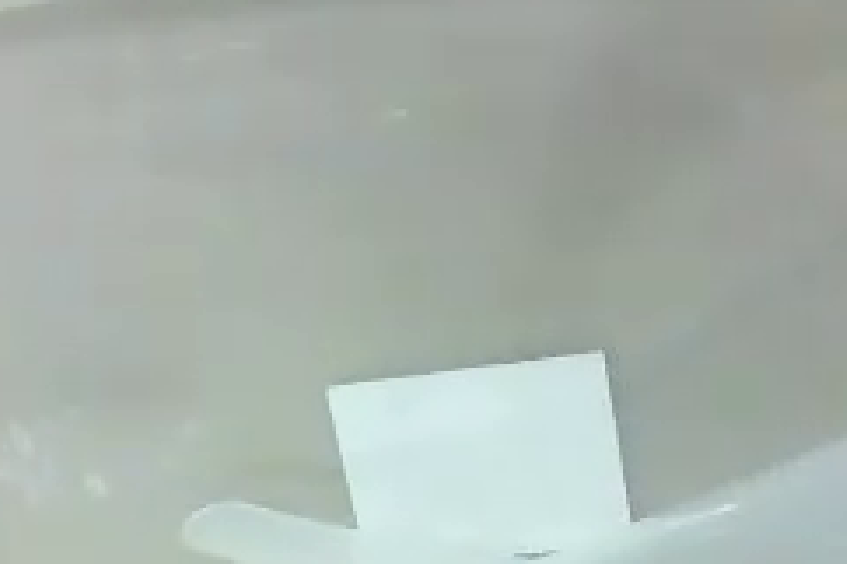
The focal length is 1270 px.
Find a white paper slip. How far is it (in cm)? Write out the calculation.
Position in the image: (481, 453)
Edge pixels: (348, 479), (618, 443)
Size in pixels = √((618 - 348)² + (479 - 443)²) = 272 px
Physical size ≈ 5.1 cm
Depth = focal length × physical size / size in pixels = 1270 × 5.1 / 272 = 23.8 cm
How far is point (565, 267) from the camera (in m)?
0.213
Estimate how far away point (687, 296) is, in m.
0.210
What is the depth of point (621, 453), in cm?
22.2
